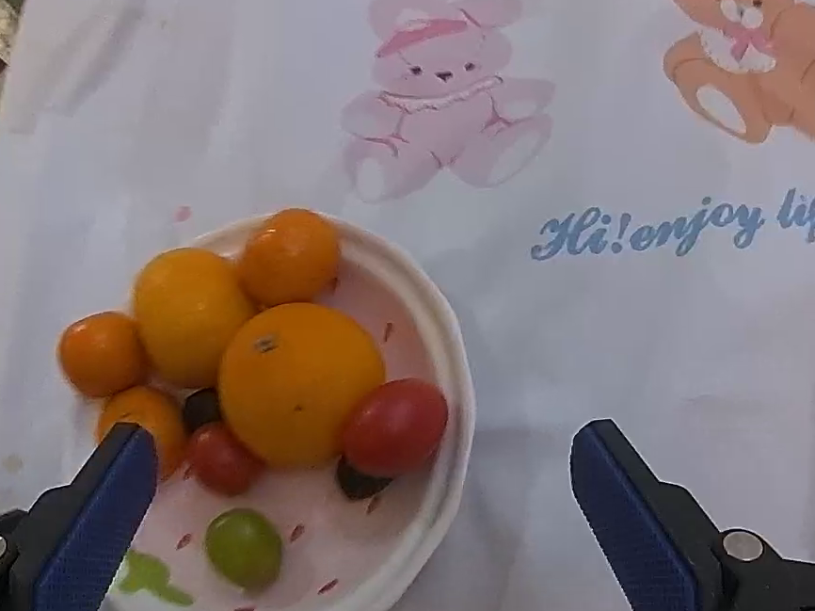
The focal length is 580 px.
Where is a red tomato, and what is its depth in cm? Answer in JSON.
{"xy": [394, 433], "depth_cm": 18.7}
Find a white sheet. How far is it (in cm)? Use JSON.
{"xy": [196, 46], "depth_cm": 37.8}
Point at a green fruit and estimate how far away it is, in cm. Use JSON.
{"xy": [243, 543], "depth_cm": 20.1}
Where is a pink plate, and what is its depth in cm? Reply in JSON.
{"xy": [347, 556], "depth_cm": 20.5}
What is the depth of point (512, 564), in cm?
17.8
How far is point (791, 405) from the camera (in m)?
0.157
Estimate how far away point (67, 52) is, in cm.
38.8
